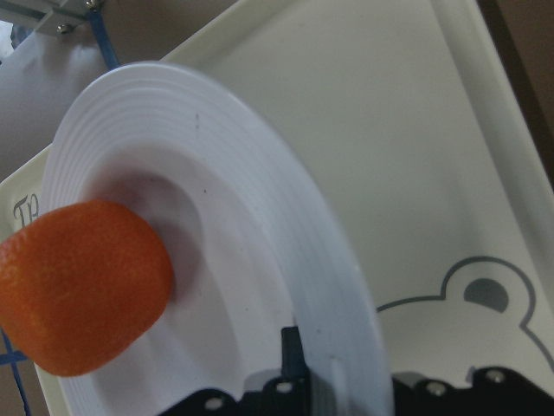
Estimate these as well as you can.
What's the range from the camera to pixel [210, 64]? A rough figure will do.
About 23 centimeters.
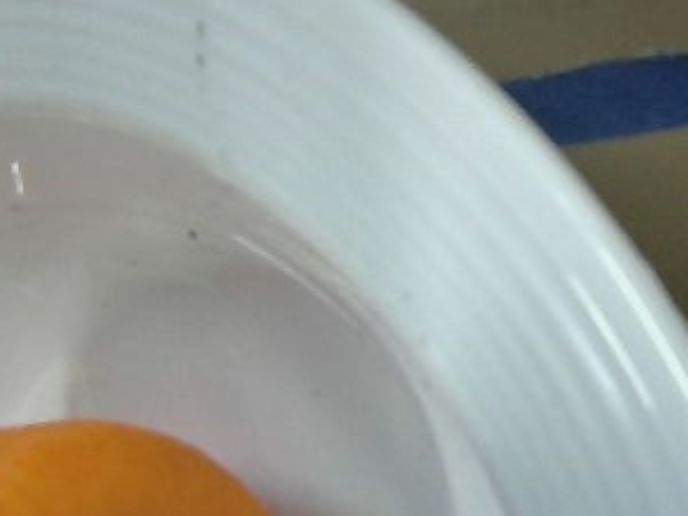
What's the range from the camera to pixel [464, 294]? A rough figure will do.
About 12 centimeters.
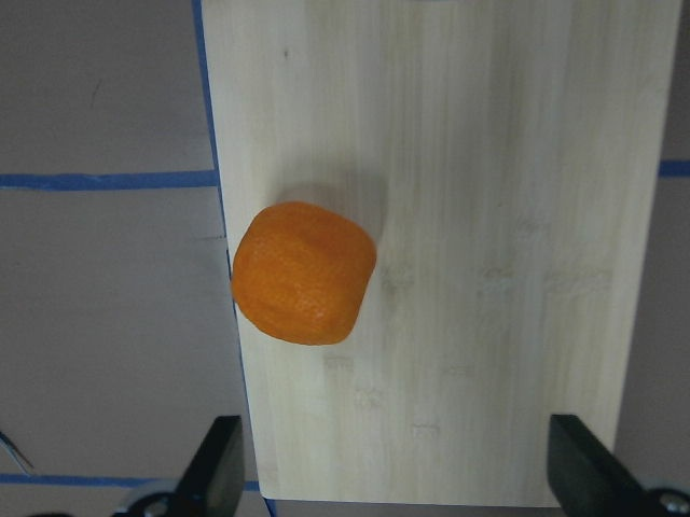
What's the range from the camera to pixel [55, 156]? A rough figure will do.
About 30 centimeters.
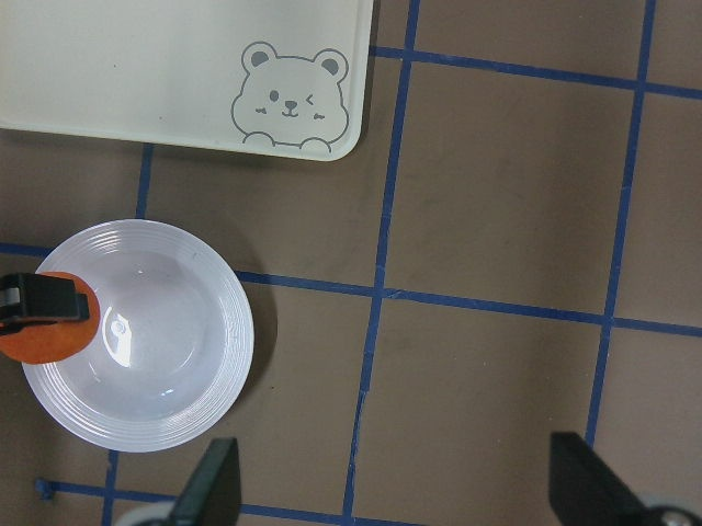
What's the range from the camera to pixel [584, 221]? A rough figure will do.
About 51 centimeters.
